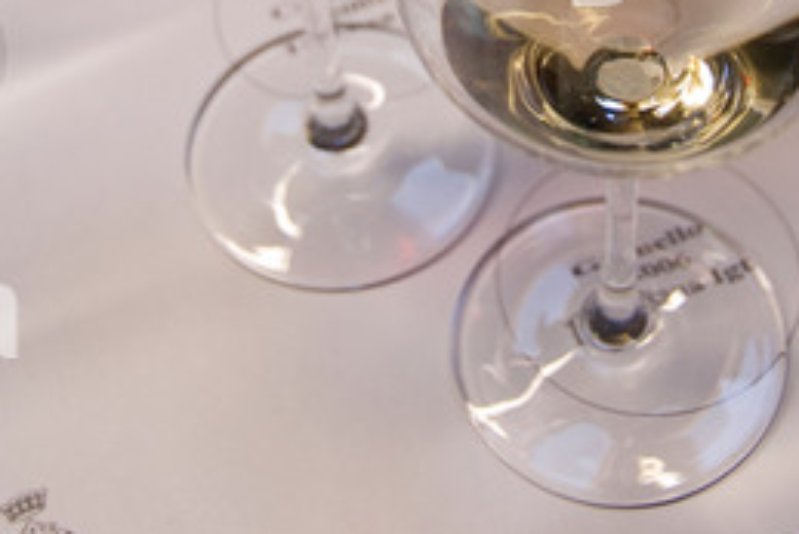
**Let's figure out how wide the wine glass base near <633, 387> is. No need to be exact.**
7 centimeters

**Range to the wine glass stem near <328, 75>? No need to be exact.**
58 centimeters

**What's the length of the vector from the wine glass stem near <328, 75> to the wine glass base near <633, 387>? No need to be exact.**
9 centimeters

